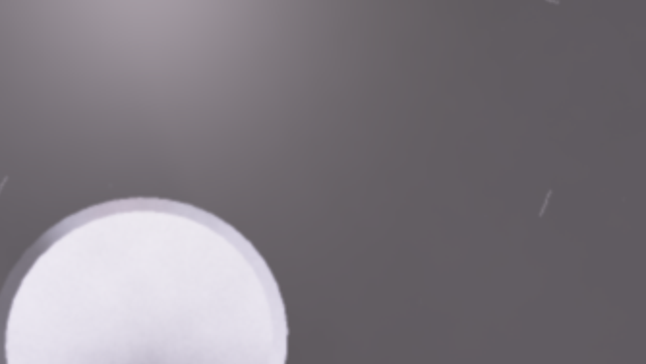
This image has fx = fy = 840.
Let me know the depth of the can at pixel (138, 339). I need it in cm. 19.1
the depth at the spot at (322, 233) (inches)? 13.0
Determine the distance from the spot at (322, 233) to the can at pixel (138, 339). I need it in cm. 14.6
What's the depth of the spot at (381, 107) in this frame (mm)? 345
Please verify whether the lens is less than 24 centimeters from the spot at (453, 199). No.
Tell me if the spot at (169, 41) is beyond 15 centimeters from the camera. Yes.
